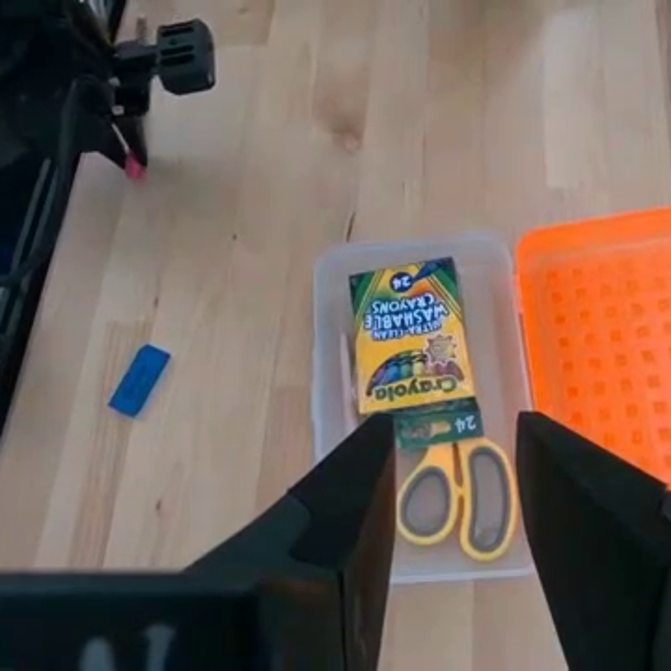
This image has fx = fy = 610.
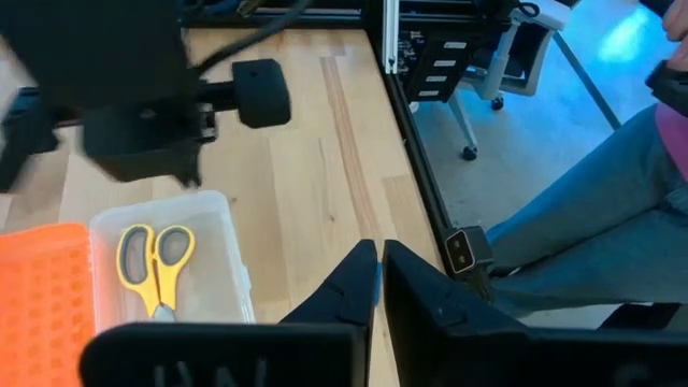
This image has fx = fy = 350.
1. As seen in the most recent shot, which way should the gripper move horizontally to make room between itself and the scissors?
right
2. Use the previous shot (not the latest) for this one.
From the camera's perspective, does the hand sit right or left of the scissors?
left
